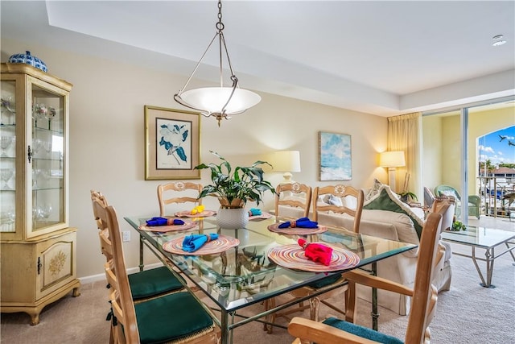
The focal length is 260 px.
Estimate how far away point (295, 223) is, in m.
1.716
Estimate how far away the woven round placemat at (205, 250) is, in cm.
127.5
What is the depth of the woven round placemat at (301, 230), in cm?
166.2
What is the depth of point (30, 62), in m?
2.033
